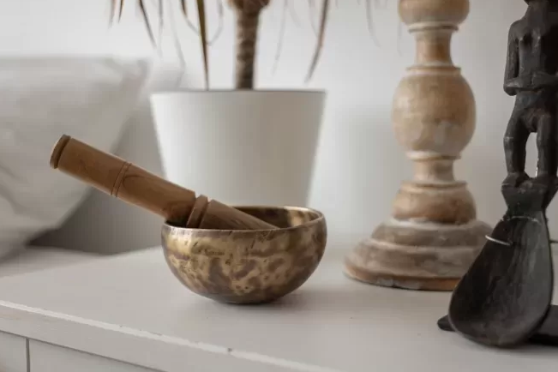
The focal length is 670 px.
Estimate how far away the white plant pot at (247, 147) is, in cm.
79.2
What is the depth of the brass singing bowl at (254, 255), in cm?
52.0
